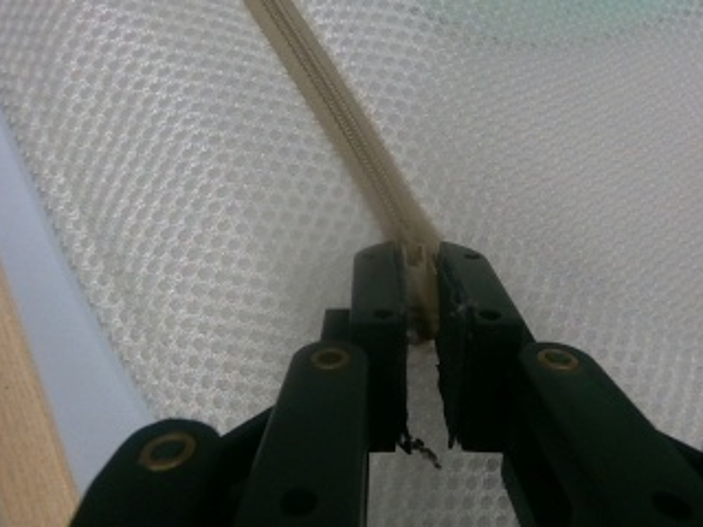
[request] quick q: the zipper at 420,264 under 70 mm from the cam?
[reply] no
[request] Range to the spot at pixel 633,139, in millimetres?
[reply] approx. 156 mm
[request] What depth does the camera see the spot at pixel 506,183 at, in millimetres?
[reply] approx. 143 mm
